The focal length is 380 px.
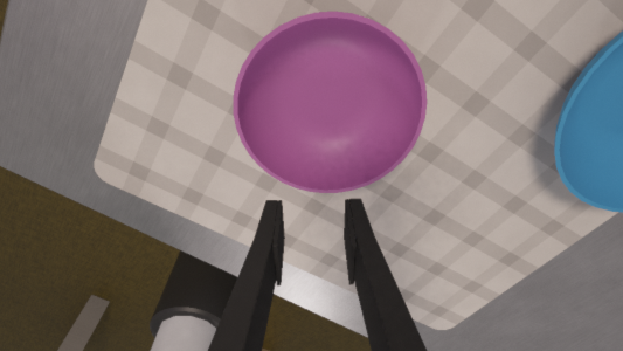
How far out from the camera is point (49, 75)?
0.270 meters

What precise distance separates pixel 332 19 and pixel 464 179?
17.4 centimetres

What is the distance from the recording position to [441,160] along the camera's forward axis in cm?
30.3

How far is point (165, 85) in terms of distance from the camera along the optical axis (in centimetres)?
27.3

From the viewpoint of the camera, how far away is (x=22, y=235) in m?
1.419

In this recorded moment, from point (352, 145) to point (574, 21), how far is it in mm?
161

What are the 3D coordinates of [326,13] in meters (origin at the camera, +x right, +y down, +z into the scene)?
(0.008, -0.088, 0.207)

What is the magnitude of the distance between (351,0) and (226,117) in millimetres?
120

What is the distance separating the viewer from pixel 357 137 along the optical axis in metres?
0.284

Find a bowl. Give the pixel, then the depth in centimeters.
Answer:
(330, 102), 27.3 centimeters

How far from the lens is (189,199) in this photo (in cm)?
32.9

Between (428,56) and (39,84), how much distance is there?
28.0cm

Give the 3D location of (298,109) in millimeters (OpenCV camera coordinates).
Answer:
(-9, -48, 277)

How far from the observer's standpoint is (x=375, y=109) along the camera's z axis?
273 millimetres

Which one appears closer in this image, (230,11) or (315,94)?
(230,11)

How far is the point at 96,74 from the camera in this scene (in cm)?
26.9
